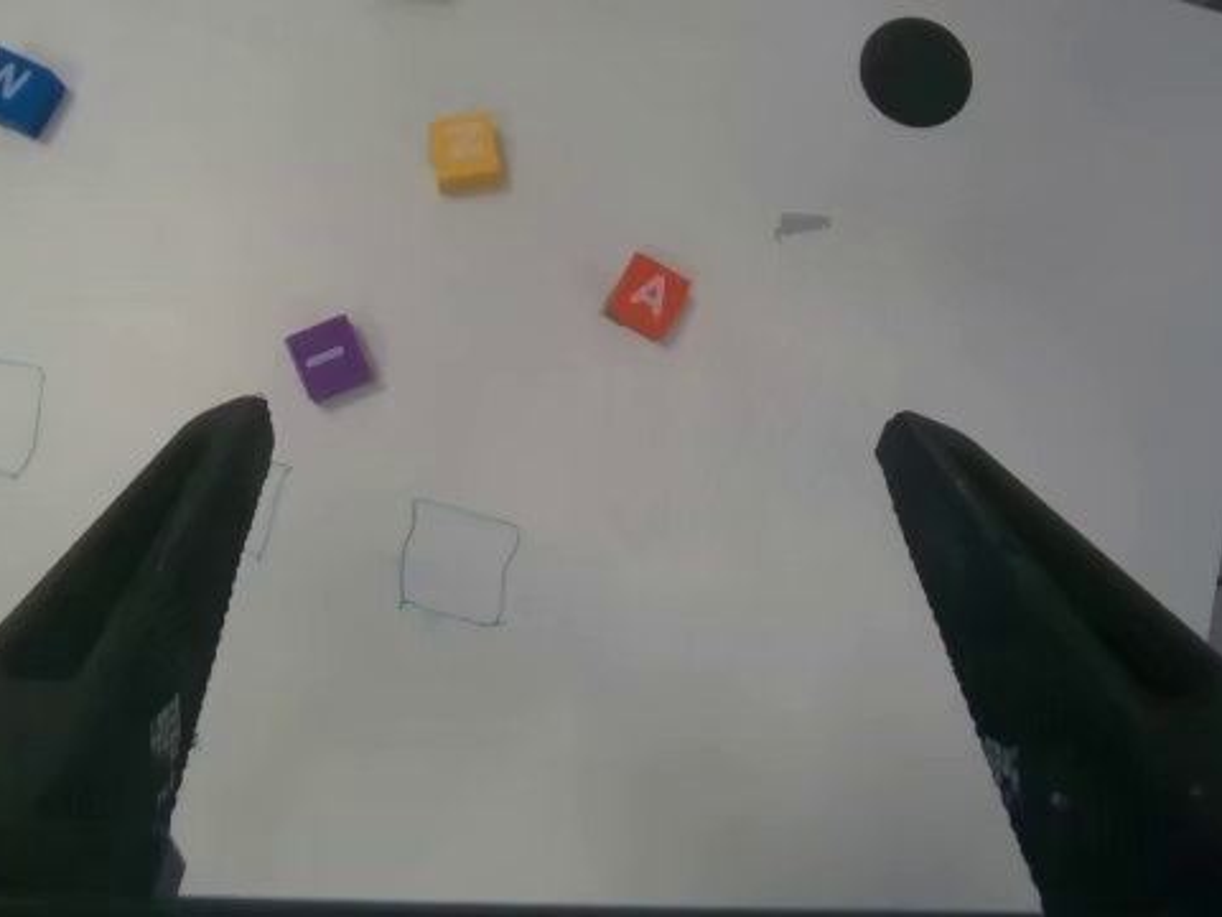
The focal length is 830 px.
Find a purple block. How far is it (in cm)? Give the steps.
Pixel: (332, 368)
Edges: (316, 325), (342, 391)
Size in the image = √((342 − 316)² + (391 − 325)²) = 71 px
True size ≈ 3.2 cm
Distance from the camera = focal length × true size ÷ size in the image = 830 × 3.2 ÷ 71 = 37.4 cm
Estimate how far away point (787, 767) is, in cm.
37.9
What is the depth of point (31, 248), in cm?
37.8
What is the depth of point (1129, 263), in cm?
41.6
